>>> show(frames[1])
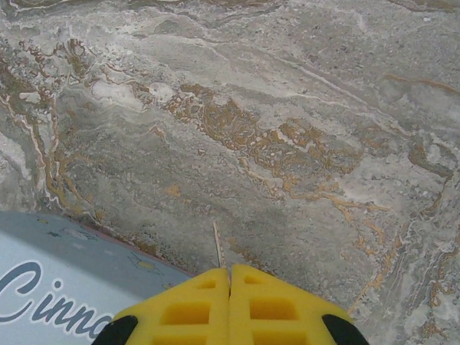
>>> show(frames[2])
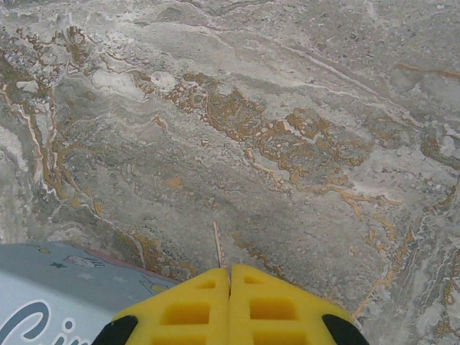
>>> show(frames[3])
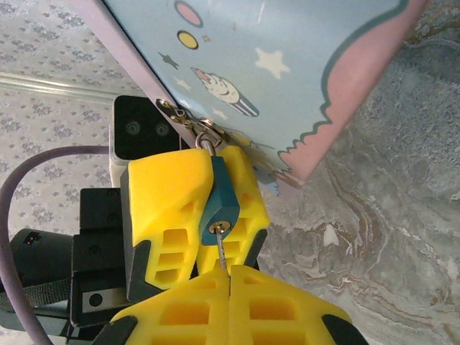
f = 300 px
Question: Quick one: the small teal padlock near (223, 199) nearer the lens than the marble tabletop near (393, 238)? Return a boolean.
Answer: true

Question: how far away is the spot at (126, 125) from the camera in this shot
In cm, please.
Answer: approx. 16.8 centimetres

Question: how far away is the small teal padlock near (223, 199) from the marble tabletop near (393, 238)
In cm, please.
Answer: approx. 13.5 centimetres

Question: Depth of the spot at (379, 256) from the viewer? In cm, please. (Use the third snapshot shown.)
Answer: approx. 18.8 centimetres

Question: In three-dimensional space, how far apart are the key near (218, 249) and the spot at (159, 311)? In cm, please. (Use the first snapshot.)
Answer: approx. 10.6 centimetres

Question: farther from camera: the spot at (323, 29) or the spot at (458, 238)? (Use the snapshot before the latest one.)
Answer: the spot at (323, 29)

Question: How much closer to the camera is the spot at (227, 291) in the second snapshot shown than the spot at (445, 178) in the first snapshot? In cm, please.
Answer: 9.2 centimetres

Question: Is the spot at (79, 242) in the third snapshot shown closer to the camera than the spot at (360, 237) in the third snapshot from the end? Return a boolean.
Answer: true

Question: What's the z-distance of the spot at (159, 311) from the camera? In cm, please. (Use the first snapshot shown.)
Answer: approx. 6.7 centimetres

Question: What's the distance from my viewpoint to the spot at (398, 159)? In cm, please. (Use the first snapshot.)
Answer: approx. 17.2 centimetres

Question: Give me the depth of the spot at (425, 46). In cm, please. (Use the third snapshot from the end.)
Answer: approx. 18.2 centimetres

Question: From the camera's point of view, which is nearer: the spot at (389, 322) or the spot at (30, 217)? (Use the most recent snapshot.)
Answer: the spot at (389, 322)

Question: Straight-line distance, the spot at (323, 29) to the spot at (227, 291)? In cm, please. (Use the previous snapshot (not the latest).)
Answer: approx. 16.9 centimetres

